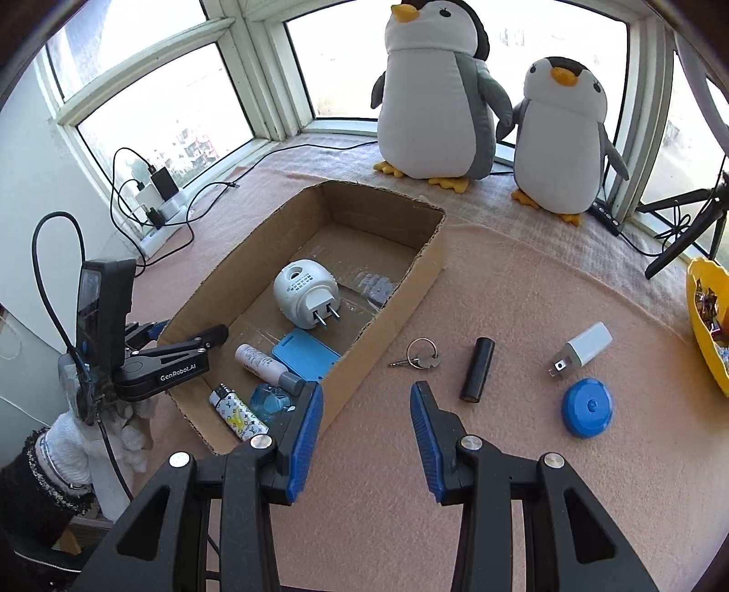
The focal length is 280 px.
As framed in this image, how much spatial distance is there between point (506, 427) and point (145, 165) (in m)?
0.676

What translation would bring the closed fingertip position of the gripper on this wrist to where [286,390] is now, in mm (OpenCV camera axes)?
(-65, 22, 85)

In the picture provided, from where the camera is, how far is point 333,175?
1.380 ft

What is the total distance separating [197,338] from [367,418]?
16.7 cm

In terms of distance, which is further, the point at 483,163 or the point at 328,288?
the point at 483,163

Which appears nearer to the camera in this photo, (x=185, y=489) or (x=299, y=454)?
(x=185, y=489)

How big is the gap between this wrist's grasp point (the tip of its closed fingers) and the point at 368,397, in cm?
9.6

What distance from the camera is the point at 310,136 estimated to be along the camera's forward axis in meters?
0.548

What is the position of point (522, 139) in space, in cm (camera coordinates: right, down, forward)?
(19.1, -21.6, 25.3)

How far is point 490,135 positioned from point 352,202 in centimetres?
20.9

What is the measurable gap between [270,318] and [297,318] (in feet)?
0.198

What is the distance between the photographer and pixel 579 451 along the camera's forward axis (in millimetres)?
158

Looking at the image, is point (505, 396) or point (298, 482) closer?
point (298, 482)

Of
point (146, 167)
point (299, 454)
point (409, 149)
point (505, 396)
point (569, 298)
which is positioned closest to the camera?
point (299, 454)

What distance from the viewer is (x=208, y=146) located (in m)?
0.490

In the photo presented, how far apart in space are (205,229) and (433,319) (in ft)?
1.335

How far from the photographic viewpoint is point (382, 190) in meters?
0.257

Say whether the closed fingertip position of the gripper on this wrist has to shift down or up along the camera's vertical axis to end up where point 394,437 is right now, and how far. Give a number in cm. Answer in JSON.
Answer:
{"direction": "down", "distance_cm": 5.5}

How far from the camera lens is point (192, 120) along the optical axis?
0.419 m

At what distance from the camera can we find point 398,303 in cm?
20.4

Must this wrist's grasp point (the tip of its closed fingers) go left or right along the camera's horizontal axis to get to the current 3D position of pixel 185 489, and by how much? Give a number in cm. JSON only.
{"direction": "left", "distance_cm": 4.8}

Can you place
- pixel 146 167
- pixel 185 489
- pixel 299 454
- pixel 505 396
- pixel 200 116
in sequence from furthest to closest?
pixel 200 116, pixel 146 167, pixel 505 396, pixel 299 454, pixel 185 489

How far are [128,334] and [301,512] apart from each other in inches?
9.24

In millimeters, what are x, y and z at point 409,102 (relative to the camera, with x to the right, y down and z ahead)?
(56, -275, 282)

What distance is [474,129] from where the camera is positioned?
27.7 centimetres

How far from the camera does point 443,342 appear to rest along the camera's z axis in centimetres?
23.4

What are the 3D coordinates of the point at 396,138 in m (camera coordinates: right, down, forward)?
(0.042, -0.249, 0.335)
